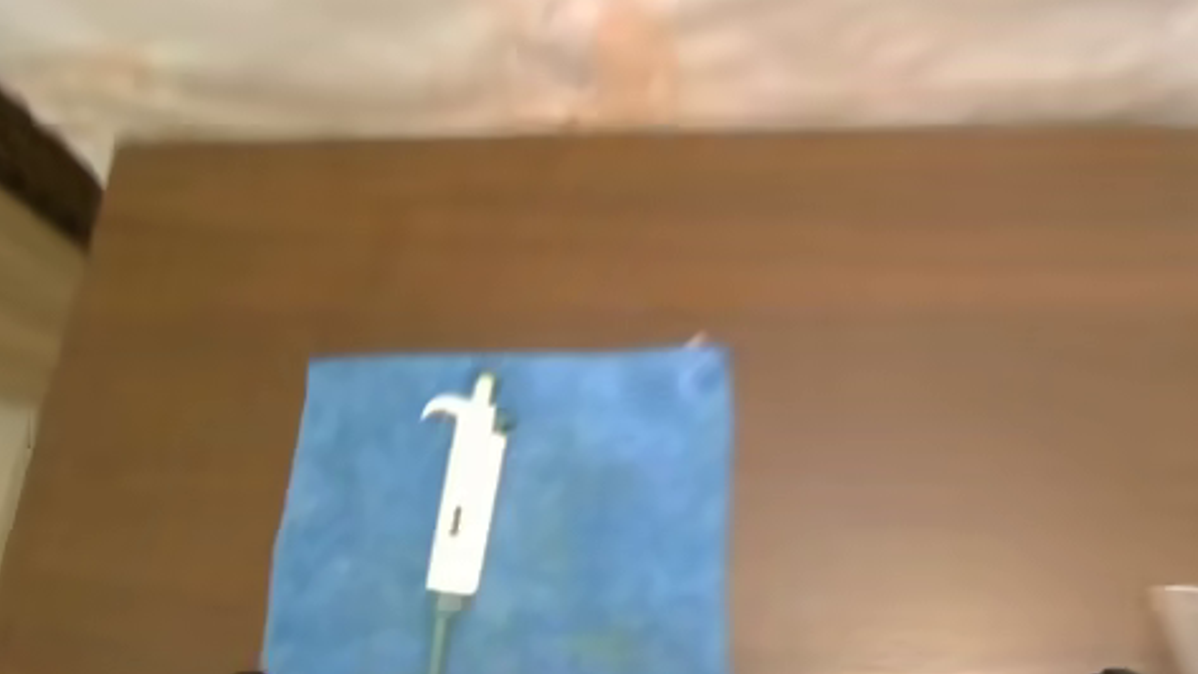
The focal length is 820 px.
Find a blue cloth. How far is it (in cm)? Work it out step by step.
Location: (606, 619)
Opposite edges: (269, 599), (722, 596)
Size in the image = sqrt((722 - 269)**2 + (599 - 596)**2) = 453 px
True size ~ 29.3 cm
Distance from the camera = focal length * true size / size in the image = 820 * 29.3 / 453 = 53.0 cm
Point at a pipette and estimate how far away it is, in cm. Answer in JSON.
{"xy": [462, 508], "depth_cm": 52.3}
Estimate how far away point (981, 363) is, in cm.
55.6
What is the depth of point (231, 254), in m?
0.62
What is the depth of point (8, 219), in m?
0.72
